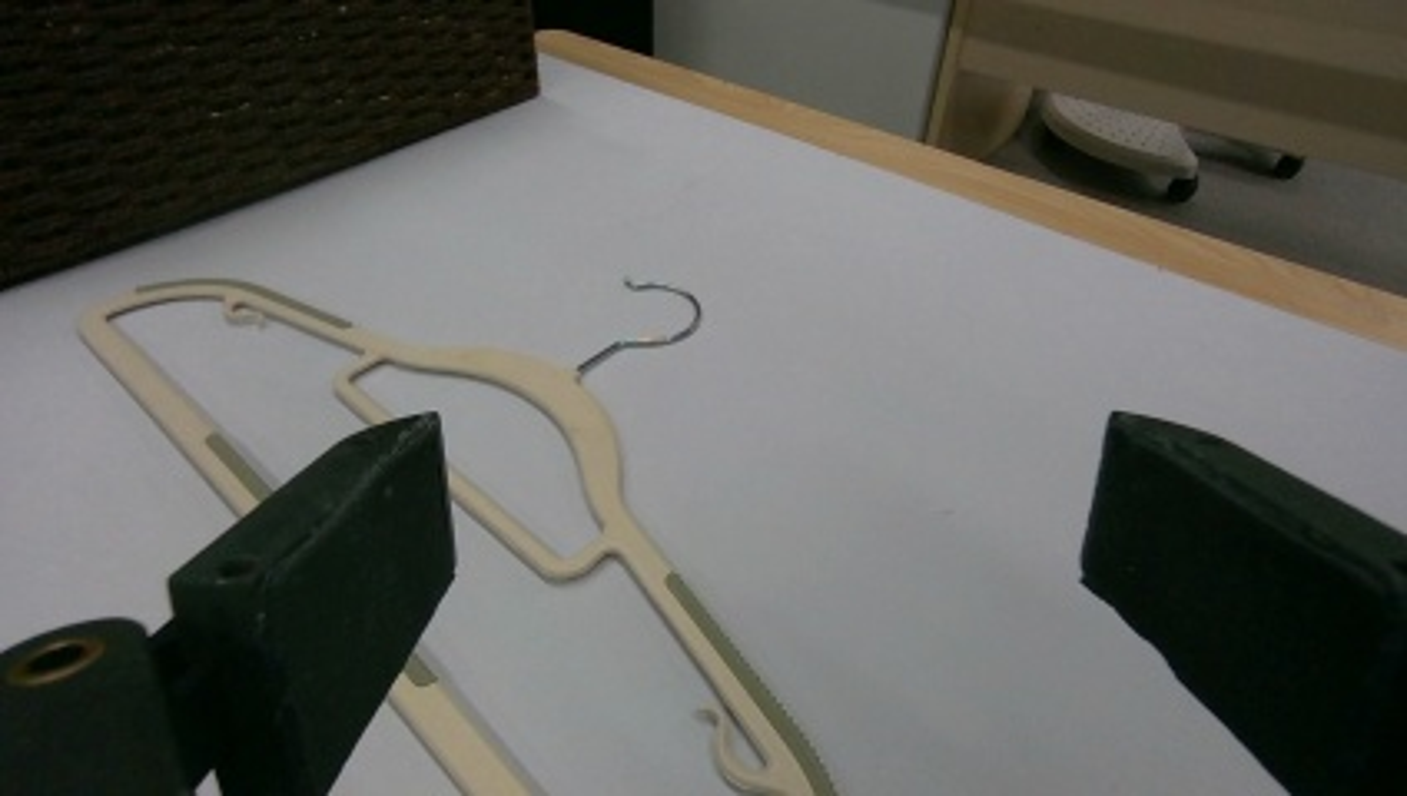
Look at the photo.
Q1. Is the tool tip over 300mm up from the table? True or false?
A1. False.

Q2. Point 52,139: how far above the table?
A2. 63mm.

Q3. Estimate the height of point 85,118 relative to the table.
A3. 68mm.

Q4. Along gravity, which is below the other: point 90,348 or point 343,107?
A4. Point 90,348.

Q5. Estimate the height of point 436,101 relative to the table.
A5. 23mm.

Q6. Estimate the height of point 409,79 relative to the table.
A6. 41mm.

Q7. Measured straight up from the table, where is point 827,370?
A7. 0mm.

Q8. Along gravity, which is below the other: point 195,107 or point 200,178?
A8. Point 200,178.

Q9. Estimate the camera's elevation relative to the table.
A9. 211mm.

